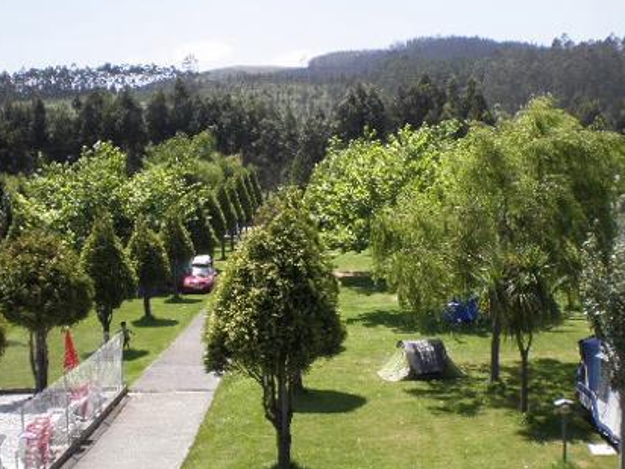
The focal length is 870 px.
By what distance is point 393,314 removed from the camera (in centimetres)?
3491

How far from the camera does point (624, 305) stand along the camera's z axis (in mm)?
12925

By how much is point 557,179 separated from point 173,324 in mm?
17713

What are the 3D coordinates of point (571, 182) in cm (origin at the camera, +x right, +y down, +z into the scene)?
(669, -134, 2222)

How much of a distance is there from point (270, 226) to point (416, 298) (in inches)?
324

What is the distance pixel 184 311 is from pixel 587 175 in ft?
66.3

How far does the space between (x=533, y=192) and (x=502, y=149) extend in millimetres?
1470

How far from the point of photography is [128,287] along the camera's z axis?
28.8 meters

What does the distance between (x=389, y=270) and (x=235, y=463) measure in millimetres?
9690

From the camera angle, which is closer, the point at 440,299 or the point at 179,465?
the point at 179,465

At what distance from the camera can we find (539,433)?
18.6 metres

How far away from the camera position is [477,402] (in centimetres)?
2134

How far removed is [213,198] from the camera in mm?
55369

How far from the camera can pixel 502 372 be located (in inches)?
970

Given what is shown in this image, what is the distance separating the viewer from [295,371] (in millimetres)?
15548

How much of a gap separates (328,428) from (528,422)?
454 cm

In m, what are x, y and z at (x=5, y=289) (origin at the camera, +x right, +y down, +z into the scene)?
(-7.33, 1.31, 21.16)

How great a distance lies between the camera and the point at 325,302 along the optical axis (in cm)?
1570

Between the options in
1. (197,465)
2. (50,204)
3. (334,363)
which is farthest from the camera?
(50,204)

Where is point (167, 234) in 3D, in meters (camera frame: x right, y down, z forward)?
(-6.79, 0.01, 41.23)

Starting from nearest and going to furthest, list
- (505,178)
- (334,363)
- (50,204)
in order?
(505,178) < (334,363) < (50,204)

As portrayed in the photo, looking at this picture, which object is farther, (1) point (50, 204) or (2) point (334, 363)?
(1) point (50, 204)

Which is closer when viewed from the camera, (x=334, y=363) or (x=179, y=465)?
(x=179, y=465)
